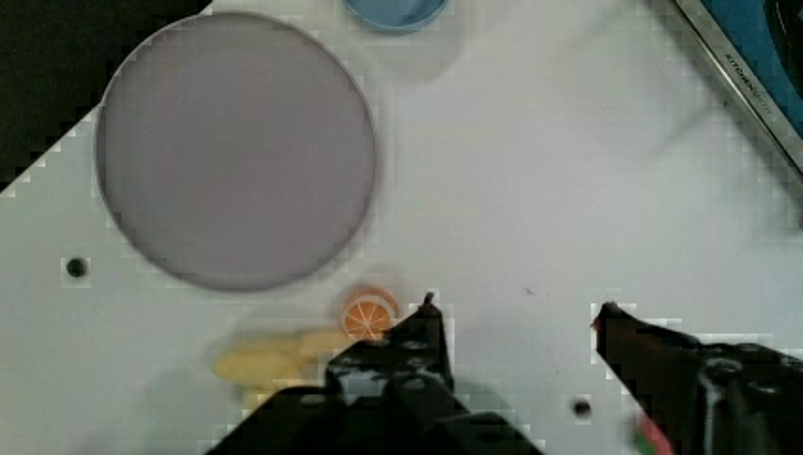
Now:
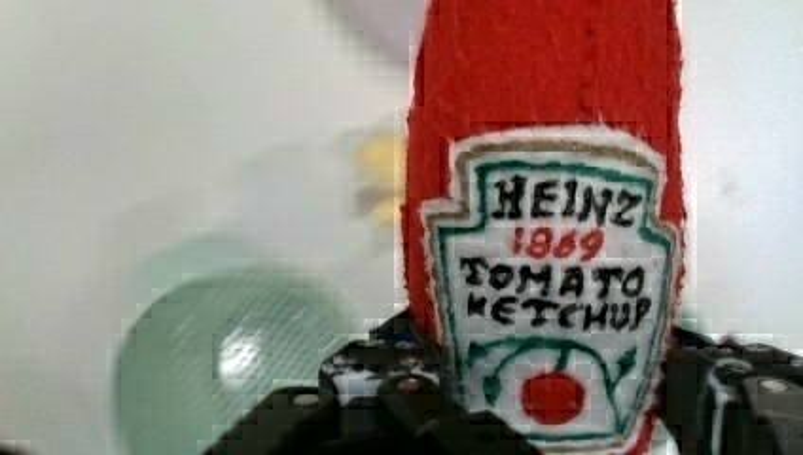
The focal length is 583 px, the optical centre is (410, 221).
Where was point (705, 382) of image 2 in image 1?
on the gripper
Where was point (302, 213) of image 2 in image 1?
[457, 55]
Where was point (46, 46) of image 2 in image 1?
out of view
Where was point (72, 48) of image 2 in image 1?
out of view
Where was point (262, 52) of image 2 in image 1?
out of view
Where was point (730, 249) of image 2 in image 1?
out of view
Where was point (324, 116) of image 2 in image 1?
out of view
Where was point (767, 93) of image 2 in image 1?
out of view
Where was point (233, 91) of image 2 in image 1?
out of view
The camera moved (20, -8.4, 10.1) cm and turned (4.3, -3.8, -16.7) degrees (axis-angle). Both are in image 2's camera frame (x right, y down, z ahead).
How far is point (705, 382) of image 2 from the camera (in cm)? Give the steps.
In image 1: it moves with the camera, so can't triangulate
Depth by eye ~ 12.1 cm
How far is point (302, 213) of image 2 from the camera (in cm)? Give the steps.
In image 1: (457, 55)
Lens distortion: small
With the camera's turn undone = (457, 55) rotated by (-4.3, 3.8, 16.7) degrees = (534, 125)
Parallax in x = 534 - 302 = 232 px
Pixels from centre = 534 - 410 = 124 px
Depth = (focal length * move right - pixels from centre * move ahead) / parallax = (583 * 20 - 124 * 10.1) / 232 = (11660 - 1252.4) / 232 = 10407.6 / 232 = 44.9 cm
